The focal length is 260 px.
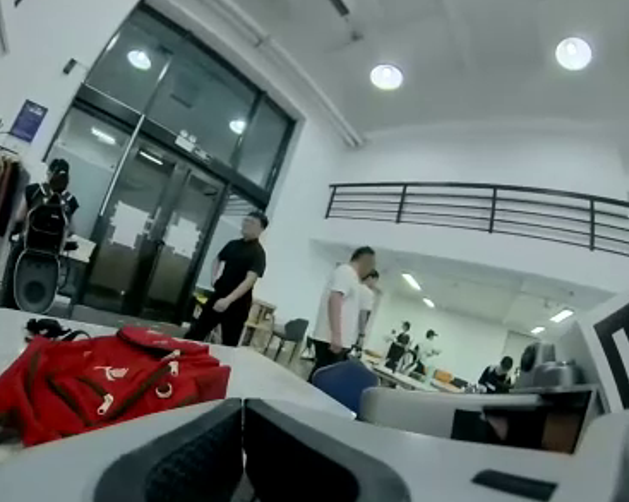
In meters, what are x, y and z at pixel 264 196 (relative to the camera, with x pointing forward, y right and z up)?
(4.693, -0.883, 1.022)

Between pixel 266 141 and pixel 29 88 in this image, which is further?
pixel 266 141

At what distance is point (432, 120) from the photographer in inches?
193.06

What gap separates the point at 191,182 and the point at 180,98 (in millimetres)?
1323

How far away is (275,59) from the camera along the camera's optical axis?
3908mm

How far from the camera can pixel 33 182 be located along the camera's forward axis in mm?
1578

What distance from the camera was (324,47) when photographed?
3.947m

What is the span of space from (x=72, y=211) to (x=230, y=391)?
180.9 cm

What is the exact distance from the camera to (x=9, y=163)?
4.323 feet

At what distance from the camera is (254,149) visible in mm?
4547

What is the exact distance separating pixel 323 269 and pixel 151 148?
166.76 inches

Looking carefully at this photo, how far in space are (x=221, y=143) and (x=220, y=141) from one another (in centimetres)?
4.2

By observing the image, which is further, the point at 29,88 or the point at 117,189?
the point at 117,189

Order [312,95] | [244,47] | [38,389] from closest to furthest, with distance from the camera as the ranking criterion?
1. [38,389]
2. [244,47]
3. [312,95]

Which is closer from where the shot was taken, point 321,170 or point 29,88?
point 29,88

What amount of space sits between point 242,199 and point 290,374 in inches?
148.45

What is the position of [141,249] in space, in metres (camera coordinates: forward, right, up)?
(3.026, -2.344, 0.062)

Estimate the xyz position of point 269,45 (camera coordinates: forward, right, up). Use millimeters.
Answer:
(3636, -521, 3347)

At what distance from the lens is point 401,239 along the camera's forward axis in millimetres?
4567

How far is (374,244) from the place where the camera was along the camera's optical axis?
4785 millimetres

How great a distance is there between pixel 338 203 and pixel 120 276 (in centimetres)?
436.5

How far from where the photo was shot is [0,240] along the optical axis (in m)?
1.329

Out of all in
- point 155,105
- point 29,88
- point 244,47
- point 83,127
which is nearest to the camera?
point 29,88
